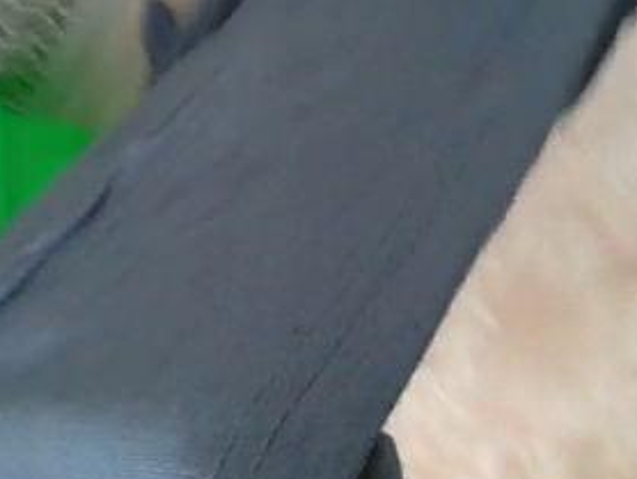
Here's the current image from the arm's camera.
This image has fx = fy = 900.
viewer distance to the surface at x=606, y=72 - 0.327 metres.
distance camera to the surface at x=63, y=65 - 0.797 metres.
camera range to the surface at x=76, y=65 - 0.803 metres.
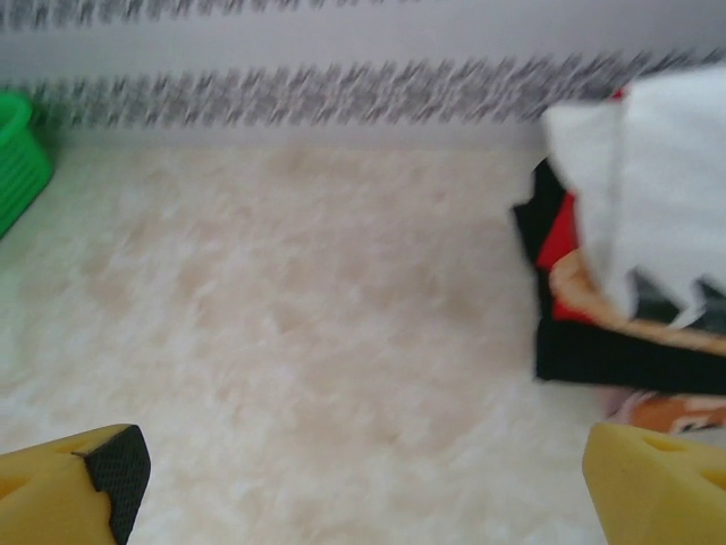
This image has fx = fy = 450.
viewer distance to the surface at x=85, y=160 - 0.631 metres.
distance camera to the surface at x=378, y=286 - 0.432 metres.
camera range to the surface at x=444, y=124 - 0.506 metres.
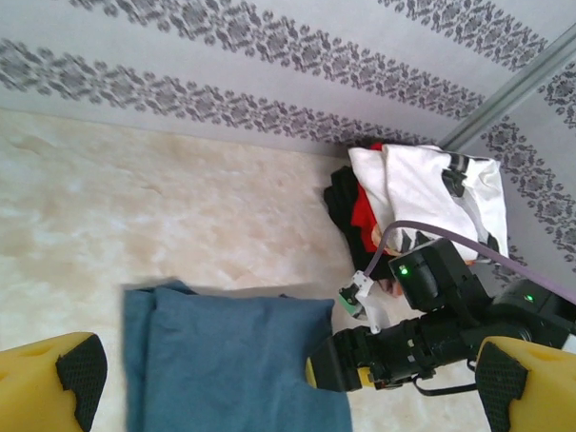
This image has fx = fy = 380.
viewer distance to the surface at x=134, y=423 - 0.360 metres.
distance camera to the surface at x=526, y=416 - 0.076 metres.
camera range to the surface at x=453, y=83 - 0.705 metres.
